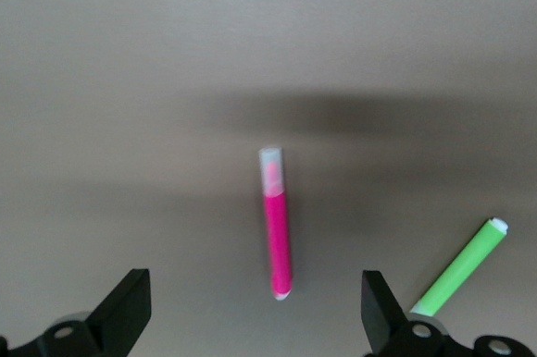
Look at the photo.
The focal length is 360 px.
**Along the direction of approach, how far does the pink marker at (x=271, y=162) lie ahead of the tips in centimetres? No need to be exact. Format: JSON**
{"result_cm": 12}

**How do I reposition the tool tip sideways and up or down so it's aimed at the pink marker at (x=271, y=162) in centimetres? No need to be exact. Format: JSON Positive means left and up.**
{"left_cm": 0, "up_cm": 4}

